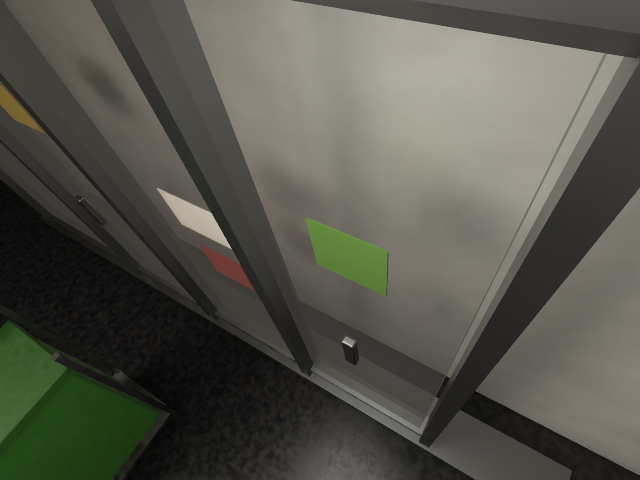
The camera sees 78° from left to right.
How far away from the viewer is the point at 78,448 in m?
2.106

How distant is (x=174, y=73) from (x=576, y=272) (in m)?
1.372

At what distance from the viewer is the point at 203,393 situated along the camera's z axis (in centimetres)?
292.6

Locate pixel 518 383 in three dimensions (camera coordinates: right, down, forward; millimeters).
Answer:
(1132, 818, 2252)

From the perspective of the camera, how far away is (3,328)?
198.3 cm

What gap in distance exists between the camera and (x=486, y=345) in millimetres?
1005

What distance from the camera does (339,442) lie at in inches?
103.61

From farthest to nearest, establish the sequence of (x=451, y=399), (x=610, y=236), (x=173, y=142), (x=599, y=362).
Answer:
(x=599, y=362) > (x=451, y=399) > (x=610, y=236) > (x=173, y=142)

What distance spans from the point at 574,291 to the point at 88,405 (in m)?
2.310

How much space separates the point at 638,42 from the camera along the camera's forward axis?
1.294 ft

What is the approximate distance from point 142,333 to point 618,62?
11.192 feet

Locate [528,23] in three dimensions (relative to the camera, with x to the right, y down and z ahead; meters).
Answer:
(0.228, -0.237, 0.433)

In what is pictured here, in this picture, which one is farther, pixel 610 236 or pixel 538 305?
pixel 610 236

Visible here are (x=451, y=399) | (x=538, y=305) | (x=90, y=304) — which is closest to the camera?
(x=538, y=305)

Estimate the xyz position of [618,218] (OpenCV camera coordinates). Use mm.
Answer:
(828, -60, 1095)

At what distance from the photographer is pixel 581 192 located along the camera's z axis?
523mm

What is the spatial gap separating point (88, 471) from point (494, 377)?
2414mm

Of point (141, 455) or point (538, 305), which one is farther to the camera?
point (141, 455)

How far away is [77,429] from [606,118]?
2515 mm

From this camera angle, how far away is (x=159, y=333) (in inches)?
127.77

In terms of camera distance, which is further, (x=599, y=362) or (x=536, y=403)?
(x=536, y=403)

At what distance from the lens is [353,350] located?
5.374ft

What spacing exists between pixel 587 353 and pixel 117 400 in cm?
238.0
